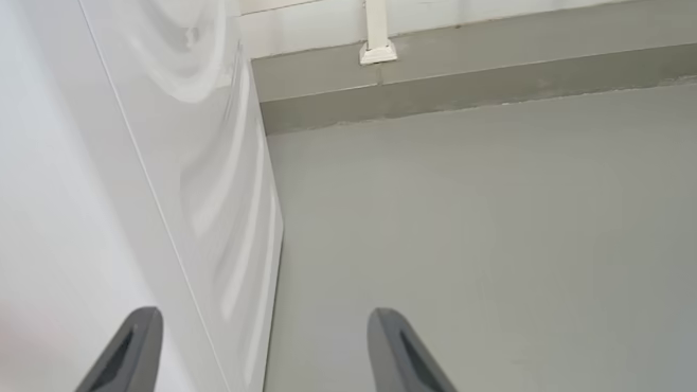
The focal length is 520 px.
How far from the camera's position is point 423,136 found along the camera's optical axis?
3.299ft

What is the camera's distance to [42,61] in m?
0.212

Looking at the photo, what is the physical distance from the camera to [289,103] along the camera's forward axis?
1044 mm

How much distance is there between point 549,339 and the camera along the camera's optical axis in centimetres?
61.1

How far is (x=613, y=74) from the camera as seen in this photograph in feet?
3.529

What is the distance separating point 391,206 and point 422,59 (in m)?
0.402

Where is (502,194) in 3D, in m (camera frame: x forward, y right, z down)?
(0.848, 0.228, -0.001)

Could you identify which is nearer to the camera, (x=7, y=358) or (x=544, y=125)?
(x=7, y=358)

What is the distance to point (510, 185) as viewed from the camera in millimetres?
863

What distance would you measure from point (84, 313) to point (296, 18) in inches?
36.57

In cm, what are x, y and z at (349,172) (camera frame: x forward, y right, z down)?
(93.4, -0.2, -4.1)

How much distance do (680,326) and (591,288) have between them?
0.093 meters

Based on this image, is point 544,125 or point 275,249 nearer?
point 275,249

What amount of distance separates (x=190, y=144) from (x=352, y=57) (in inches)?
31.47

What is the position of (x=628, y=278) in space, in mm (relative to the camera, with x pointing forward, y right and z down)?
(679, 327, 99)

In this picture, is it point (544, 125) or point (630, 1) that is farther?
point (630, 1)

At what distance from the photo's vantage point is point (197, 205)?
0.391m

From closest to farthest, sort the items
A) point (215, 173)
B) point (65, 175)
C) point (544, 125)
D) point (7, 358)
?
point (65, 175), point (7, 358), point (215, 173), point (544, 125)

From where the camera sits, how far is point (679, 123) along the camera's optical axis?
0.963m

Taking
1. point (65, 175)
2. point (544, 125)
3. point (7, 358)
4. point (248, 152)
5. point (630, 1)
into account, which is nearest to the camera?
point (65, 175)

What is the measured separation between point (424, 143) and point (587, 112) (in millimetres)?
291

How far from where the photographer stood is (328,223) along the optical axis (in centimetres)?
82.2

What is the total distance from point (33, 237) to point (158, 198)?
79 millimetres
